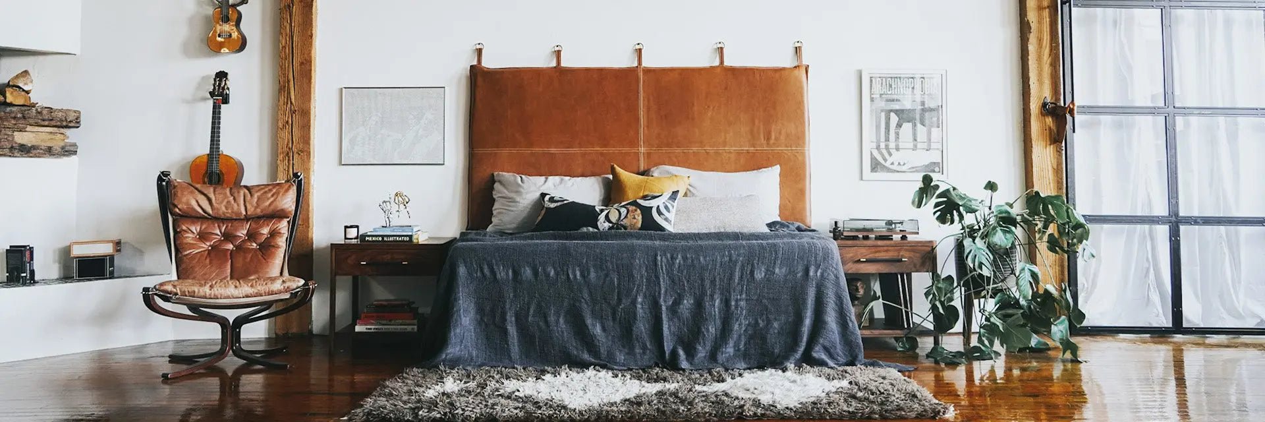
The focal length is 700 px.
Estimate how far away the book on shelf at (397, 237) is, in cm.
339.5
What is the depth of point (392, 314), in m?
3.377
